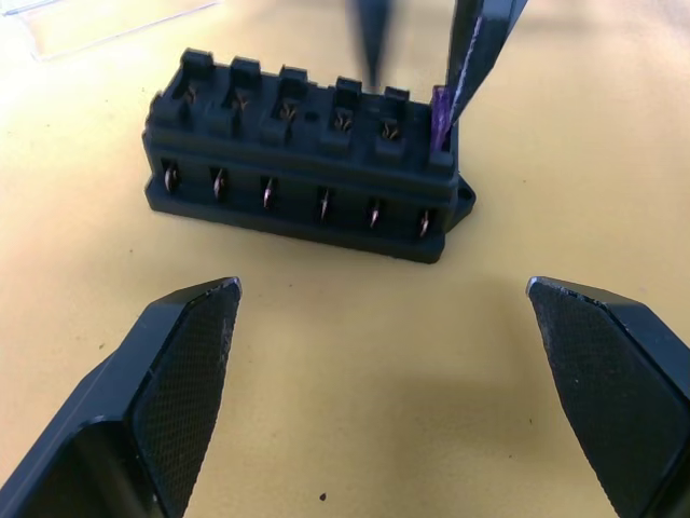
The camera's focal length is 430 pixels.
Looking at the fuse box near (307, 178), how wide is it, in millimeters? Digits only. 46
What would the fuse box near (307, 178) measure tip to tip, in millimeters? Digits only. 97
If I'm looking through this camera, how far away is the fuse box near (307, 178), in millimeters? Digits only. 118
Please estimate how far the fuse box near (307, 178) lies from the purple fuse near (440, 118). Report lengths in millimeters. Digits only. 39
